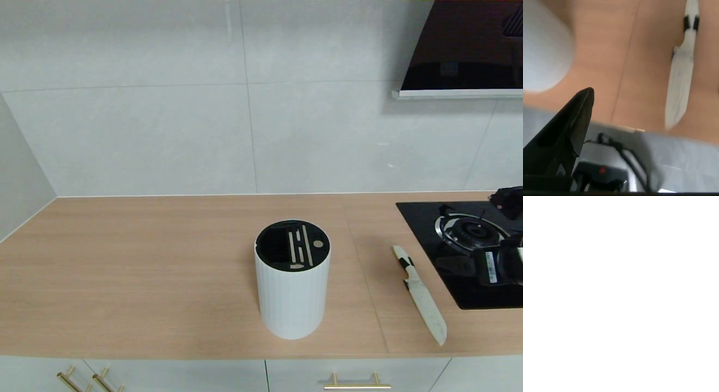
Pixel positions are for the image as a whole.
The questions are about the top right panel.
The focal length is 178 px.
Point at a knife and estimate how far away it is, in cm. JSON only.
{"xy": [681, 81], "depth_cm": 35.0}
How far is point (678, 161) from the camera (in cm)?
108.9
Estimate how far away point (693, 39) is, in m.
0.361
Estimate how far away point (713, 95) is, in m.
0.350
